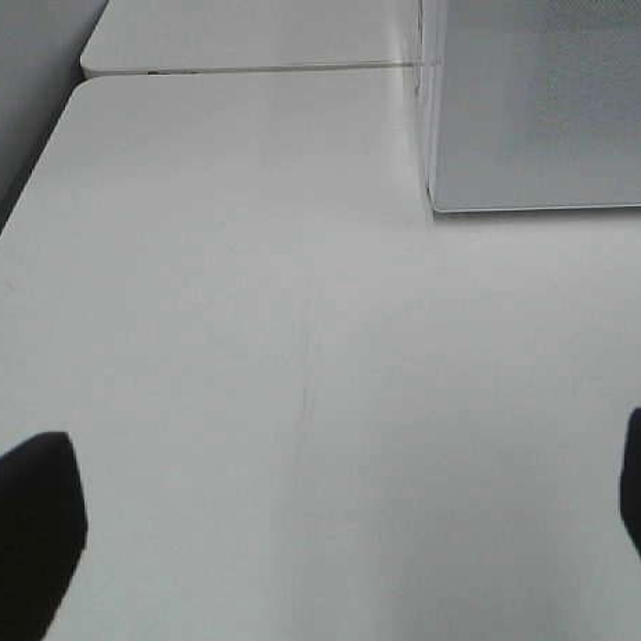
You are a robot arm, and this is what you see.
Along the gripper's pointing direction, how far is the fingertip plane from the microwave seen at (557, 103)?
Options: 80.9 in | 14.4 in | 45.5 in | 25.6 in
14.4 in
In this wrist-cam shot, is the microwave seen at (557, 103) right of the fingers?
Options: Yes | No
Yes
